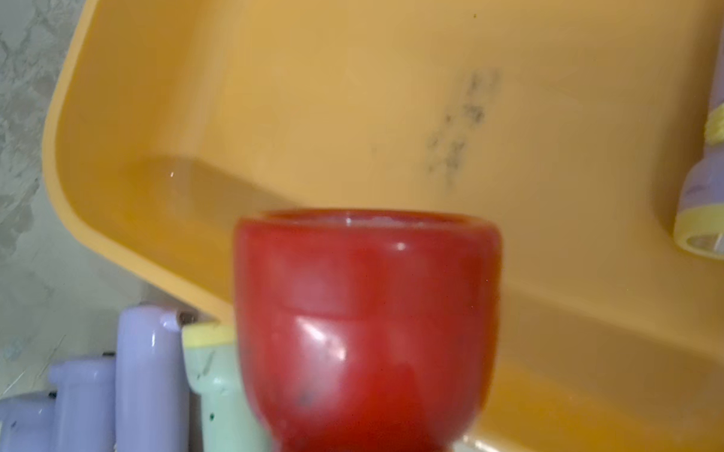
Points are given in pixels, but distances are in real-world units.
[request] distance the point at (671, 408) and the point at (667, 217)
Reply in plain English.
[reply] The 3D distance between the point at (671, 408) and the point at (667, 217) comes to 8.5 cm.
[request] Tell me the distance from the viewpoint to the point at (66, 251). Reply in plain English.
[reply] The camera sees the point at (66, 251) at a depth of 27.3 cm.
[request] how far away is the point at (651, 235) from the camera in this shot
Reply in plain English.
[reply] The point at (651, 235) sits 19.8 cm from the camera.
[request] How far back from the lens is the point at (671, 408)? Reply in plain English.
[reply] Relative to the camera, the point at (671, 408) sits at a depth of 18.3 cm.
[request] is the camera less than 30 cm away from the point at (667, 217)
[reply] yep
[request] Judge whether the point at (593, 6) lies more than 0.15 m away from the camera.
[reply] yep
